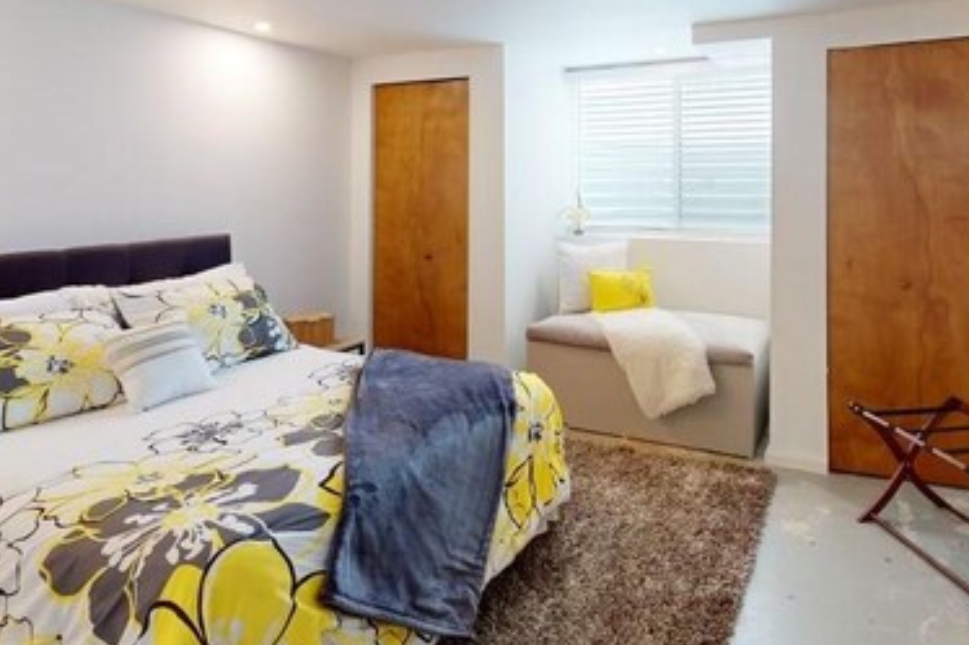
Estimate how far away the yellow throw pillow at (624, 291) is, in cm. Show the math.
Opposite edges: (589, 291), (652, 291)
Physical size ≈ 40.2 cm
Apparent size = 652 - 589 = 63 px
Focal length ≈ 760 px
Distance from the camera = focal length · physical size / apparent size = 760 · 40.2 / 63 = 485.0 cm
